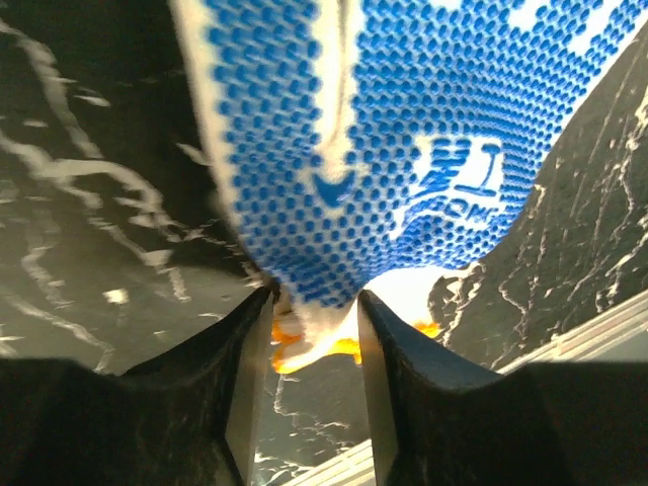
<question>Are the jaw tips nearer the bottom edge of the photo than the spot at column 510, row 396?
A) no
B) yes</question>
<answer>A</answer>
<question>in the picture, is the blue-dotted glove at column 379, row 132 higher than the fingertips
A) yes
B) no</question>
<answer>A</answer>
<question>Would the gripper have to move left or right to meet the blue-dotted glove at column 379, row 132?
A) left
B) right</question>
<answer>B</answer>
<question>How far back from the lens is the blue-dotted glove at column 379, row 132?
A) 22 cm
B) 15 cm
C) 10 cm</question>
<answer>C</answer>
